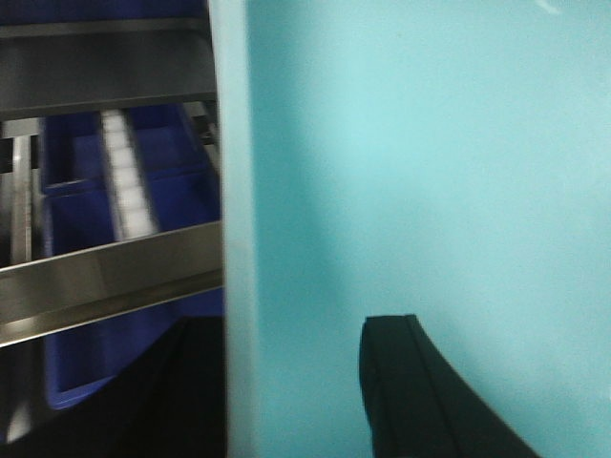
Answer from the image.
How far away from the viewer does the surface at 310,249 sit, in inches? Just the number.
6.8
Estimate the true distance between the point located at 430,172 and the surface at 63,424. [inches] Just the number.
6.1
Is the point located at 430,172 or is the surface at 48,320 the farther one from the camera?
surface at 48,320
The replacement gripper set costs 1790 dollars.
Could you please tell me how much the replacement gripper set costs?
The replacement gripper set costs 1790 dollars.
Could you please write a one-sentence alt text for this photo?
A blurry close-up of a pale teal surface beside grey metallic bars and dark blue panels, with dark gripper fingers at the bottom.
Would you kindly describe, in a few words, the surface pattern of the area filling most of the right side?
Plain, smooth pale teal
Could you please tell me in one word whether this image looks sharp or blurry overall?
Blurry
